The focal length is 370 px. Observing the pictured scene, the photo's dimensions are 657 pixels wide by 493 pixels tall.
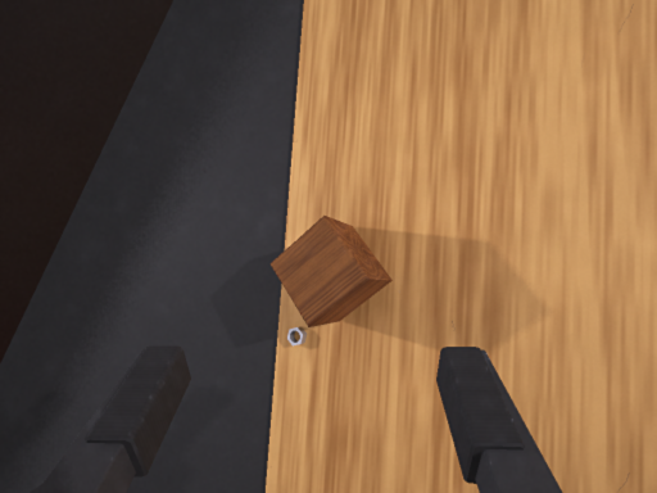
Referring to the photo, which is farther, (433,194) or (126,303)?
(126,303)

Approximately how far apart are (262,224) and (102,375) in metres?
0.189

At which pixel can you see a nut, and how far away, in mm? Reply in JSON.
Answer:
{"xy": [293, 338], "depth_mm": 219}

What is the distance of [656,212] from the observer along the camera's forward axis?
0.500 ft

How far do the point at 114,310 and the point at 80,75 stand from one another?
38.7cm

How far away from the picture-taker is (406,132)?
203mm

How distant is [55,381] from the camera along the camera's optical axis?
0.323 metres

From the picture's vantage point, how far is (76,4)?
0.460 m

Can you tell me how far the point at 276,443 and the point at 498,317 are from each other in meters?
0.145

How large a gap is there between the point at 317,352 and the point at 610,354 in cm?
13.7

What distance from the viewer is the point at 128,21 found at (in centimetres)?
51.2

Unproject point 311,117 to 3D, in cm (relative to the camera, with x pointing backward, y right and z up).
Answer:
(-23.1, -1.1, 8.0)

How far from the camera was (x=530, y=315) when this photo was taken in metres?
0.169

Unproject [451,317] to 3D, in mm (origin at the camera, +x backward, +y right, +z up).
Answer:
(-183, 60, -35)

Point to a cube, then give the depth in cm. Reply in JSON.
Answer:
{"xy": [329, 272], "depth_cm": 17.3}

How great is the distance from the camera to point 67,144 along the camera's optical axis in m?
0.539

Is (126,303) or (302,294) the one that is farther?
(126,303)

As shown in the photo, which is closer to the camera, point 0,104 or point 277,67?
point 277,67

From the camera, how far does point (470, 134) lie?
18.8 centimetres
